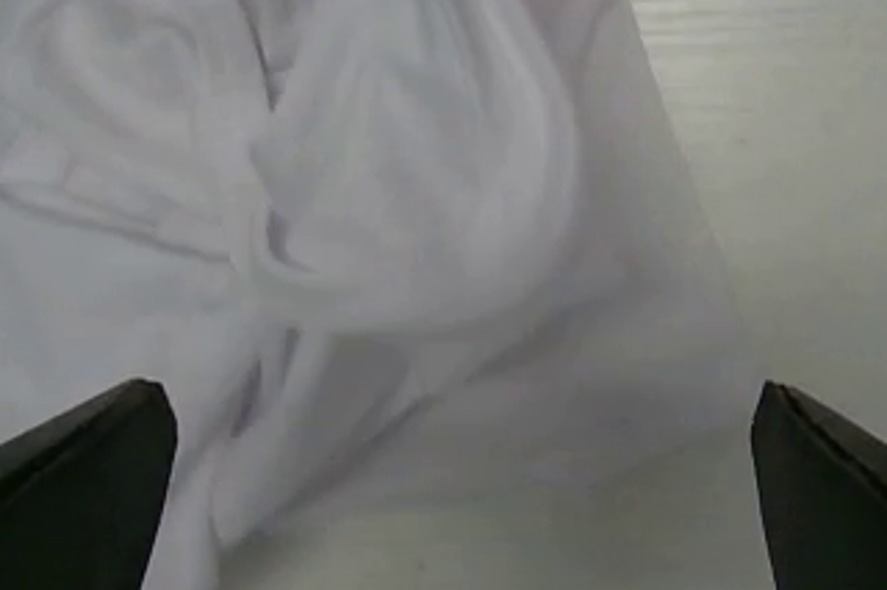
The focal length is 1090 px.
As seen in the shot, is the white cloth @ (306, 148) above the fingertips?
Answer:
Yes
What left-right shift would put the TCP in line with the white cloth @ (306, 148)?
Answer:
Left 3.5 cm
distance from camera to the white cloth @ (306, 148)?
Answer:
Roughly 22.1 cm
